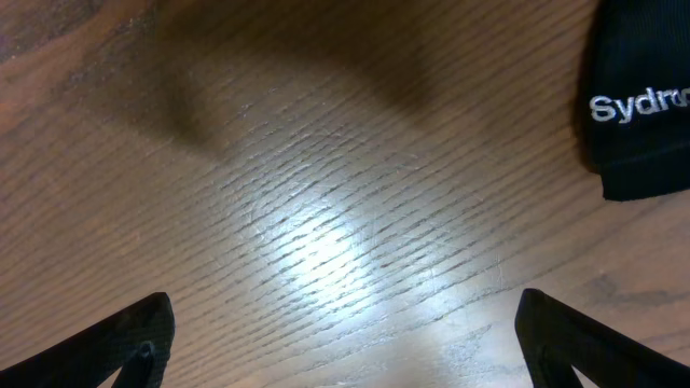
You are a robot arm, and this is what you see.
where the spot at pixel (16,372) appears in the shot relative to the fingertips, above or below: below
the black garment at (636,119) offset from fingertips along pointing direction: 5.0 cm
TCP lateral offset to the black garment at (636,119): right by 10.3 cm
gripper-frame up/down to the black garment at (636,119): up by 4.4 cm
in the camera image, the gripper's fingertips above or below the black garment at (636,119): below
